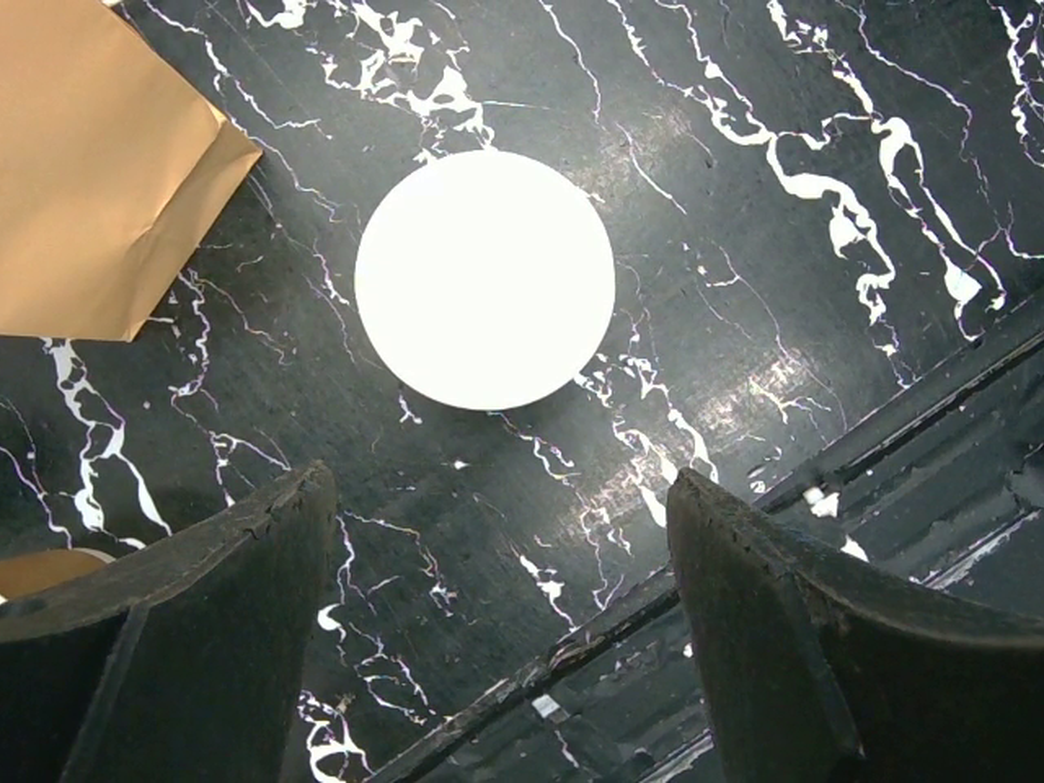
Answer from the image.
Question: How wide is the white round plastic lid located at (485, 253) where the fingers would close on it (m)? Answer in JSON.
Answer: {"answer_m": 0.087}

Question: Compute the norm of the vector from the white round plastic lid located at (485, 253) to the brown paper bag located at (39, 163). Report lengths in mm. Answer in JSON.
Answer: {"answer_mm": 141}

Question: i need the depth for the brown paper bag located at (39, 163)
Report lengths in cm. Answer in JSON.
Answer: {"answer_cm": 21.5}

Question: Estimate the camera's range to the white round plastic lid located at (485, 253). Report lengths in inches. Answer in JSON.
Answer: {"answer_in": 9.4}

